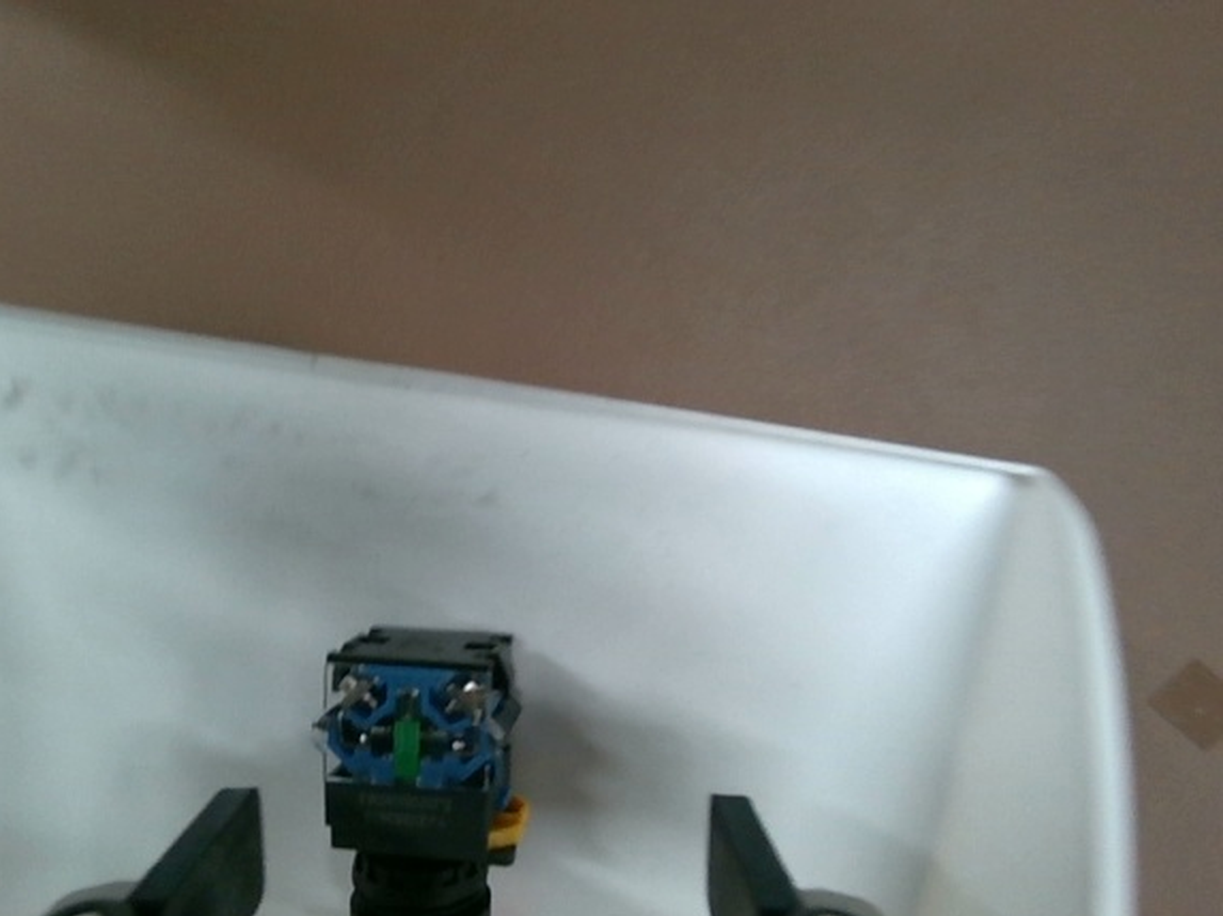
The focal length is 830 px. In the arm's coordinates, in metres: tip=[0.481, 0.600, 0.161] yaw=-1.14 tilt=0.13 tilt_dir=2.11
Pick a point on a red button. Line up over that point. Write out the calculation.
Red button: at (417, 748)
Spot straight below the gripper: (491, 816)
Gap right in the image ≈ -0.014 m
Gap up in the image ≈ 0.014 m
Image right, in the arm's axes = (cos(yaw), sin(yaw)) = (cos(-1.14), sin(-1.14)) = (0.418, -0.909)
Image up, in the arm's axes = (-sin(yaw), cos(yaw)) = (0.909, 0.418)
Move = gap right · image right + gap up · image up = -0.014 · (0.418, -0.909) + 0.014 · (0.909, 0.418) = (0.007, 0.019) m
Target = tip + move = (0.481, 0.600) + (0.007, 0.019) = (0.488, 0.619) m
Distance to move = √(0.007² + 0.019²) = 0.02025 m
Lined up before moving (within 0.02 m)? 0.02025 ≥ 0.02, so no
